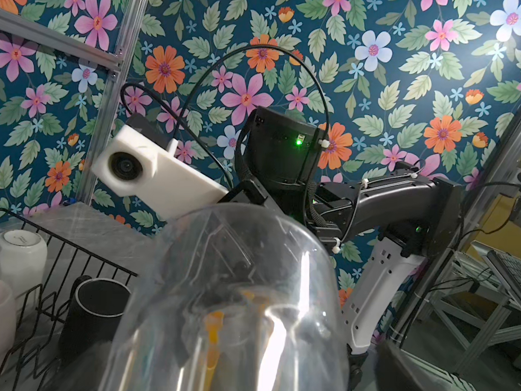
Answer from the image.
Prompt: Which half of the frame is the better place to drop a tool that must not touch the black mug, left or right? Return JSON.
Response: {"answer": "right"}

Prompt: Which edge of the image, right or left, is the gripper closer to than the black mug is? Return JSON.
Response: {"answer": "right"}

